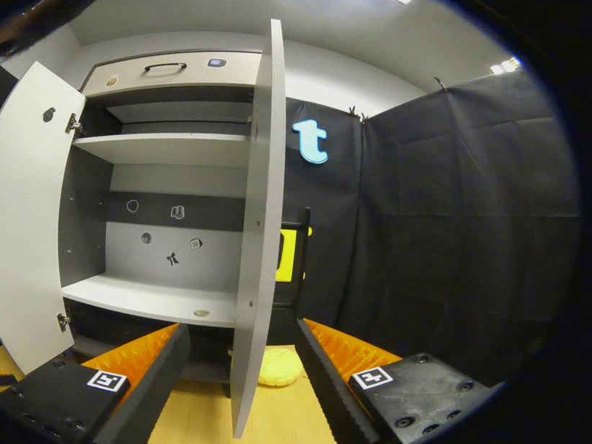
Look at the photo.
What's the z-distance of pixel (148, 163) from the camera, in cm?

About 61.0 centimetres.

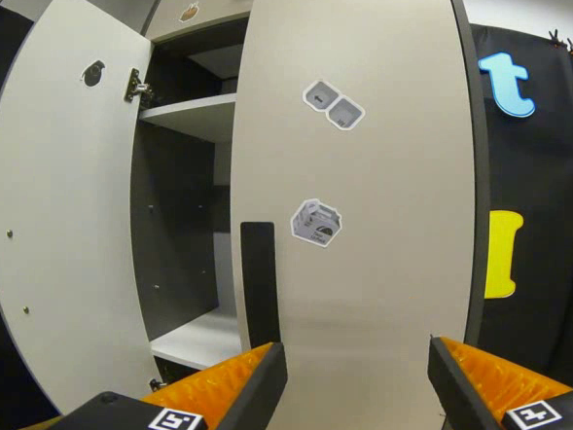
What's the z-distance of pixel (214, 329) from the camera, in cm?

About 58.4 centimetres.

